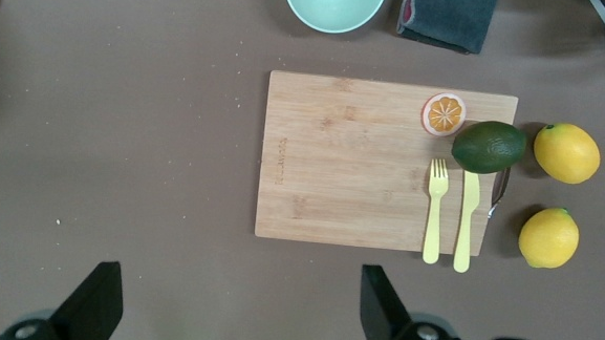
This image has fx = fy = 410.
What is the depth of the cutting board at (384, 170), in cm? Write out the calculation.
True size: about 23.6 cm
Edge pixels: (377, 246), (394, 83)
Size in the image = sqrt((394 - 377)^2 + (246 - 83)^2) = 164 px
Depth = focal length * true size / size in the image = 410 * 23.6 / 164 = 59.0 cm
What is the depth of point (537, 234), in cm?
54.7
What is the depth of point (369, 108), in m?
0.54
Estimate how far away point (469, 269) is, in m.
0.61
